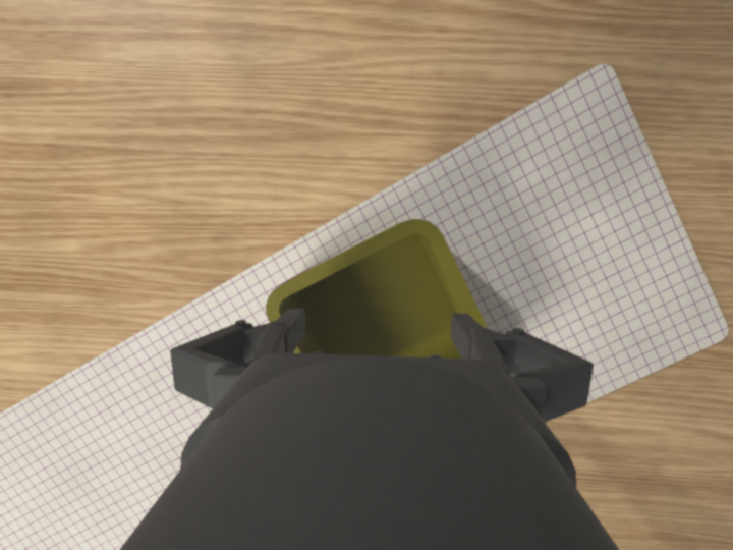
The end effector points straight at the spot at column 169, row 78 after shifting 141 mm left and 141 mm up.
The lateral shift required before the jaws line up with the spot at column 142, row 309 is 176 mm left.
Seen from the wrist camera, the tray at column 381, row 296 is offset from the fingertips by 2 mm right.
